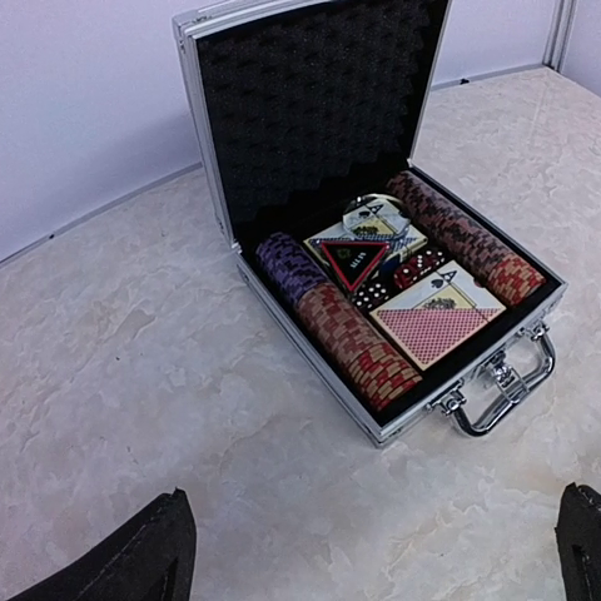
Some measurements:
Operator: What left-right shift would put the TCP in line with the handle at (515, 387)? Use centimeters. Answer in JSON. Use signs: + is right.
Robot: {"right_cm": 10.8}
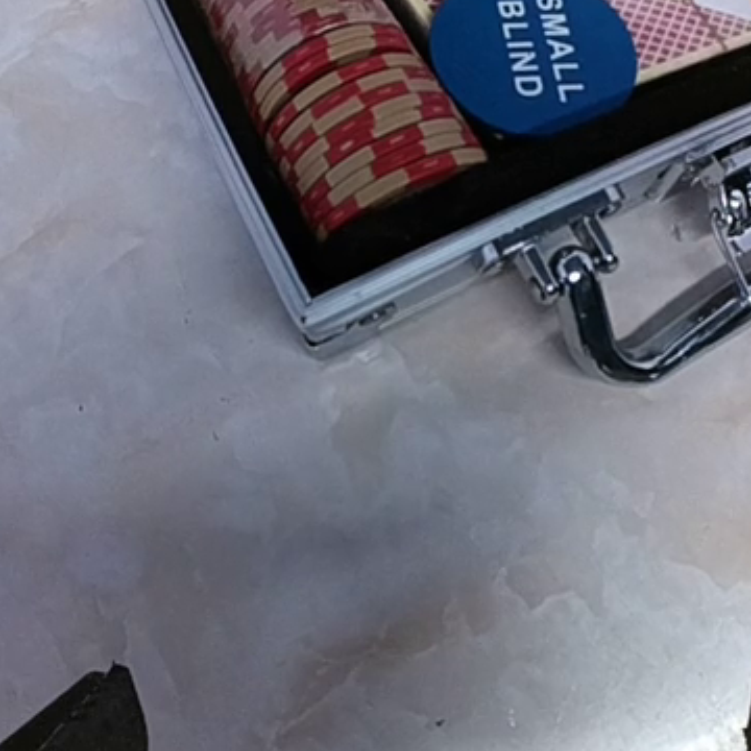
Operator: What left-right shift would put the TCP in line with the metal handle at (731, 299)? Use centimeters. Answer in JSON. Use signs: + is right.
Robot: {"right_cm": 6.9}
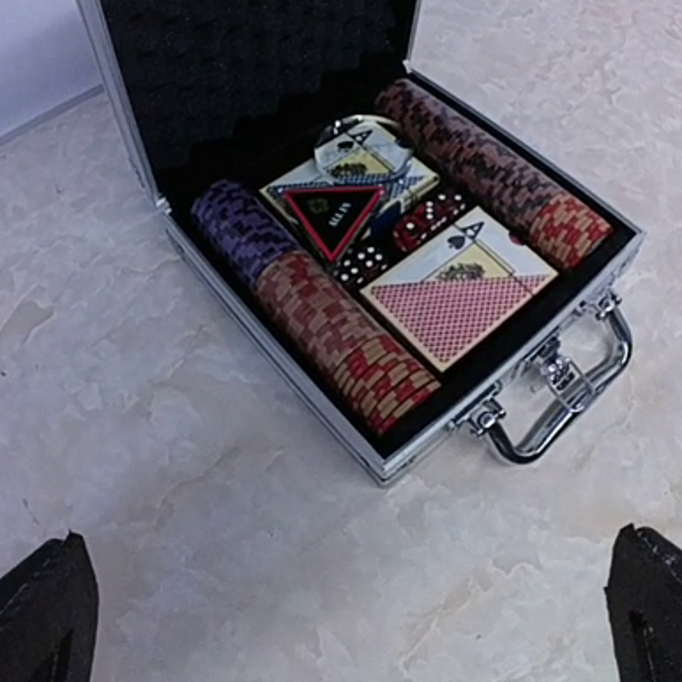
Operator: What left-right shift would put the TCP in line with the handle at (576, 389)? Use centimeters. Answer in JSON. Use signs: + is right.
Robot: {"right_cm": 12.0}
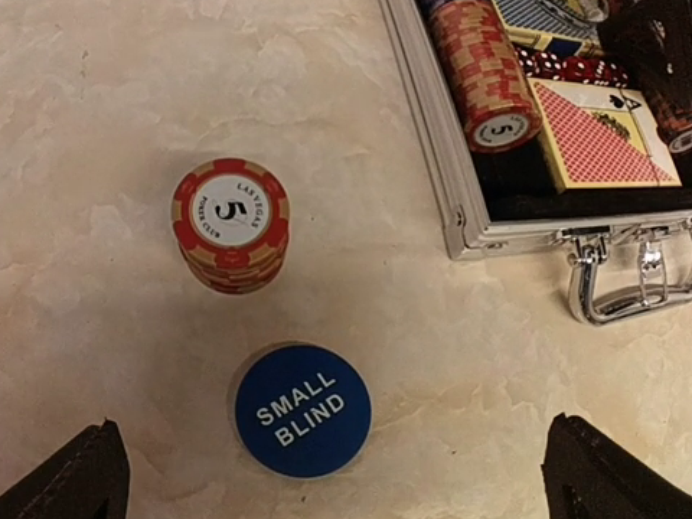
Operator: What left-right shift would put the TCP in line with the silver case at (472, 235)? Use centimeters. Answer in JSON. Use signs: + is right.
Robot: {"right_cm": 5.6}
